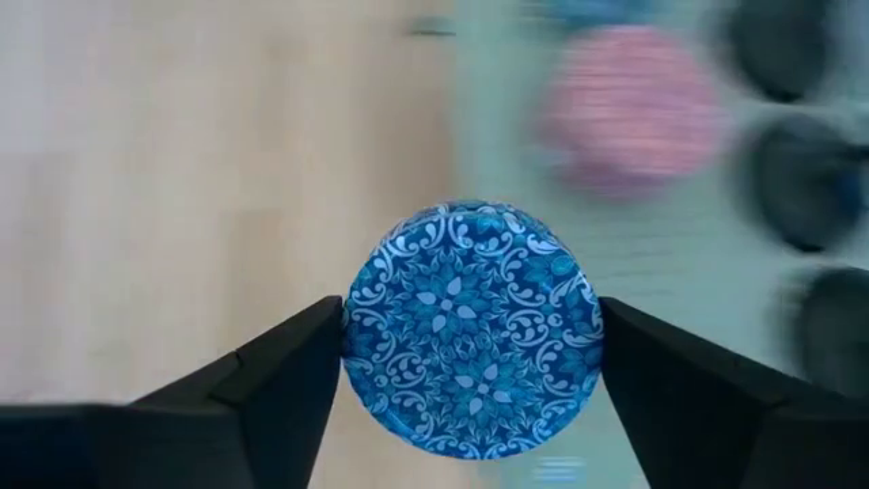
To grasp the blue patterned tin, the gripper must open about 5.7 cm.
